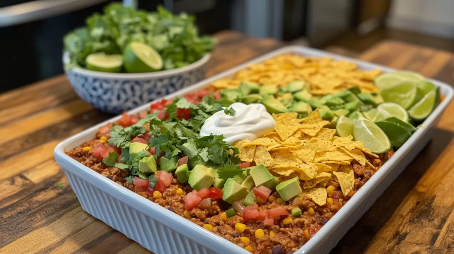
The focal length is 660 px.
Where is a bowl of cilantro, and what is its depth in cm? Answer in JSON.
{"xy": [133, 57], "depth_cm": 77.4}
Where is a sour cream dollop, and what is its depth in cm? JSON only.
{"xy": [240, 123], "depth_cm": 65.7}
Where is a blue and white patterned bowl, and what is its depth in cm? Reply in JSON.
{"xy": [131, 85], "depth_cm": 77.3}
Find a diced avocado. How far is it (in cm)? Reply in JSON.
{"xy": [289, 188], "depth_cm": 59.4}
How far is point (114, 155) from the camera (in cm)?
64.1
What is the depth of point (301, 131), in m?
0.669
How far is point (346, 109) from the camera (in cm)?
71.8
